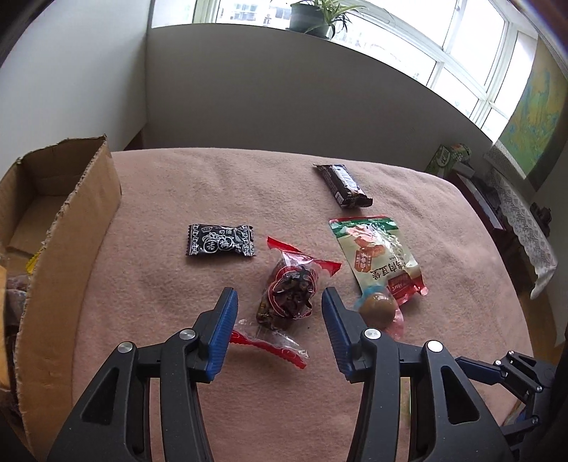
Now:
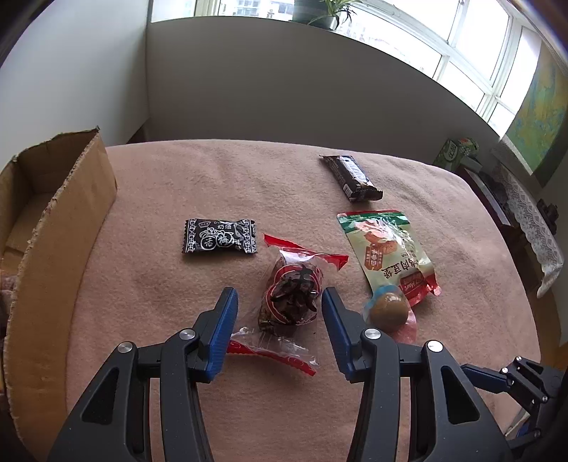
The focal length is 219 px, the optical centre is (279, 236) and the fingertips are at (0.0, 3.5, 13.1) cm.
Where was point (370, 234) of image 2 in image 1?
[360, 239]
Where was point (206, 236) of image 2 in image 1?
[208, 240]
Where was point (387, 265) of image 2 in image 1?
[375, 267]
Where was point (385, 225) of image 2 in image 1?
[374, 231]
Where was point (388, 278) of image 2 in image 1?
[377, 279]
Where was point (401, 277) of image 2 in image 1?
[389, 278]
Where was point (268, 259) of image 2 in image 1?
[265, 262]
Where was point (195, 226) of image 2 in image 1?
[198, 230]
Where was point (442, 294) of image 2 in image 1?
[430, 294]
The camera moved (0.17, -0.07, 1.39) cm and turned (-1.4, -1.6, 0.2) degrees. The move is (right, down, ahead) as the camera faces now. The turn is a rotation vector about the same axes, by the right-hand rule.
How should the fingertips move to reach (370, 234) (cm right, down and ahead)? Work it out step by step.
In image 1: (360, 239)
Lens distortion: small
Without the rotation = (360, 239) rotated by (1.4, 1.6, -0.2) degrees = (367, 233)
Parallax in x = 367 - 370 = -3 px, too small to triangulate
Estimated depth ~ 17.2 cm
Right of the camera ~ 7.6 cm
Down from the camera ~ -0.1 cm
Offset = (right, down, depth) - fingertips = (7.6, -0.1, 17.2) - (0.0, 3.5, 13.1) = (7.6, -3.6, 4.1) cm
Between the fingers? no
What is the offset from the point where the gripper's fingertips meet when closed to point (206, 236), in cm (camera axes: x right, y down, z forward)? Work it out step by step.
In image 1: (208, 240)
Lens distortion: small
Without the rotation = (208, 240) rotated by (1.4, 1.6, -0.2) degrees = (215, 235)
Parallax in x = 215 - 206 = 9 px, too small to triangulate
Estimated depth ~ 14.1 cm
Right of the camera ~ -4.9 cm
Down from the camera ~ 0.0 cm
Offset = (right, down, depth) - fingertips = (-4.9, 0.0, 14.1) - (0.0, 3.5, 13.1) = (-4.9, -3.5, 1.0) cm
Between the fingers? no
